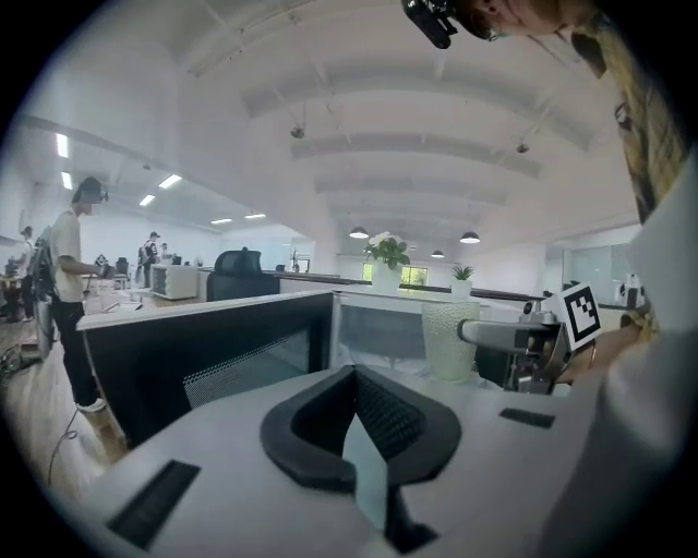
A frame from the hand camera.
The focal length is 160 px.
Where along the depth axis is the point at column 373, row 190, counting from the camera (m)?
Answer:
3.932 meters
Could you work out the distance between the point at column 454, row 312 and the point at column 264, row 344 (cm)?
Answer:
24.4 centimeters
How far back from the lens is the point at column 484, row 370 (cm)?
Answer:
17.9 centimeters
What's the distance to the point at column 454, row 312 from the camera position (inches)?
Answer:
7.1 inches
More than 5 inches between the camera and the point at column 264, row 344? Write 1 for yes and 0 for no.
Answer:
1
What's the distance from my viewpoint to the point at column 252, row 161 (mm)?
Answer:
2290 millimeters
